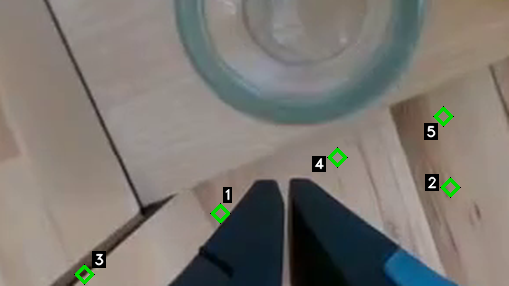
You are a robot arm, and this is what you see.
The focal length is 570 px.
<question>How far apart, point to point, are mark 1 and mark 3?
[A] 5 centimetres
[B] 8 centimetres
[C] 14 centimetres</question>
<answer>B</answer>
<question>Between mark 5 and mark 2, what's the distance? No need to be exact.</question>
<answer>3 centimetres</answer>
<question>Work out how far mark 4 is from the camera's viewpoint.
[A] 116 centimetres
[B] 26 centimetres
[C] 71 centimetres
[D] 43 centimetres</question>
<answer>B</answer>
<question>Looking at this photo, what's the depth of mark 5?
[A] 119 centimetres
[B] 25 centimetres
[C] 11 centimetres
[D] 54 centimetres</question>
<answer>B</answer>
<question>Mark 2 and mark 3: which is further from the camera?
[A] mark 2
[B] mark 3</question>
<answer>B</answer>
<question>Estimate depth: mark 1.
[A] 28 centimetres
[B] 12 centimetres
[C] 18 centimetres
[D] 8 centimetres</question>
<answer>A</answer>
